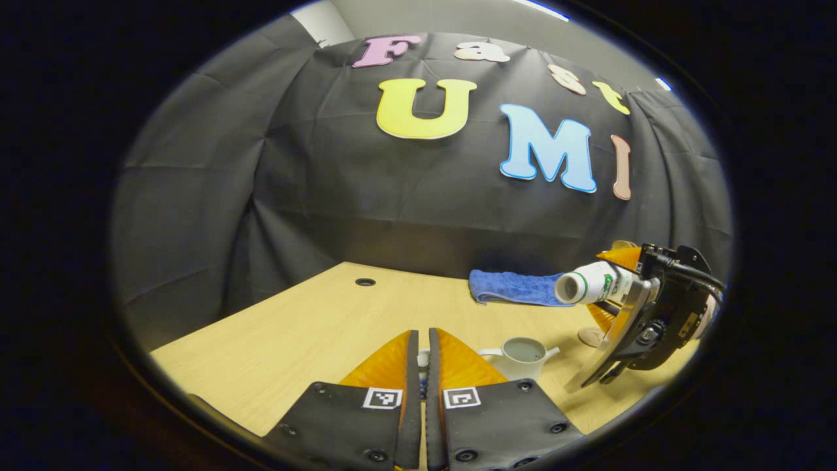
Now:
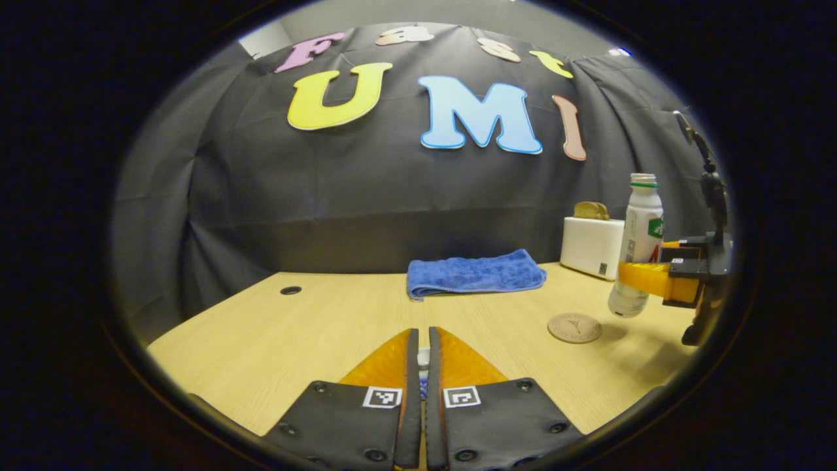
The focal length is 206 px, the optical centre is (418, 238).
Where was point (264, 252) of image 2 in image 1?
[332, 241]
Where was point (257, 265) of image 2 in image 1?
[323, 253]
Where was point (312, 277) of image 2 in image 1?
[381, 271]
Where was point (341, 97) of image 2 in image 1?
[429, 110]
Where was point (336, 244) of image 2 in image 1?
[410, 246]
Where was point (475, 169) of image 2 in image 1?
[540, 200]
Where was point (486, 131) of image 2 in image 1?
[554, 167]
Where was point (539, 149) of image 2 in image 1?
[593, 188]
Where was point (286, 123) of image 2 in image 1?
[375, 125]
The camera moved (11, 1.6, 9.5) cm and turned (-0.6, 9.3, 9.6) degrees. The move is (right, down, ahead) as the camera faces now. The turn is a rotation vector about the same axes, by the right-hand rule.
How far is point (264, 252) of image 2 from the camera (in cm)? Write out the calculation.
In image 1: (332, 241)
Lens distortion: too large to triangulate
Depth by eye ~ 56.7 cm
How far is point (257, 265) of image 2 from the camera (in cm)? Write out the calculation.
In image 1: (323, 253)
Lens distortion: too large to triangulate
Depth by eye ~ 57.7 cm
